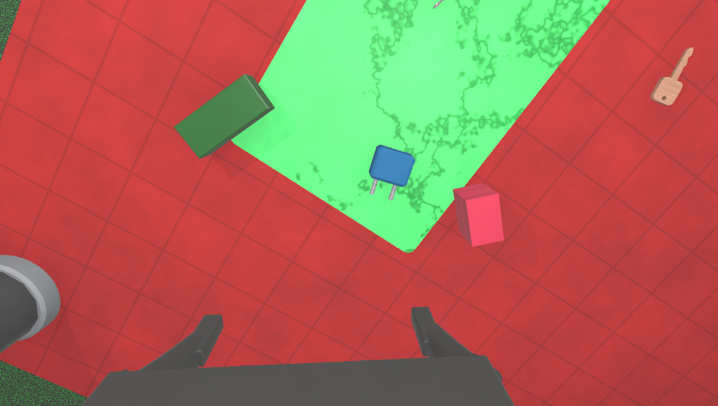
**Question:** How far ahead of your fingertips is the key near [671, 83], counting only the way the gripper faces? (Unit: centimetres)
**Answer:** About 18.8 centimetres.

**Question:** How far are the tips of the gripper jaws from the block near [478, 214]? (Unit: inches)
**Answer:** About 8.0 inches.

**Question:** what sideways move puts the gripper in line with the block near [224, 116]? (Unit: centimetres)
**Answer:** Left: 8.7 centimetres.

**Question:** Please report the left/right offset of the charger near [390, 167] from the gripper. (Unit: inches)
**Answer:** Right: 2.2 inches.

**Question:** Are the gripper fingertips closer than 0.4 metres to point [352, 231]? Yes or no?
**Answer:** Yes.

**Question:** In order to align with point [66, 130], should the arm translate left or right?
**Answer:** Left.

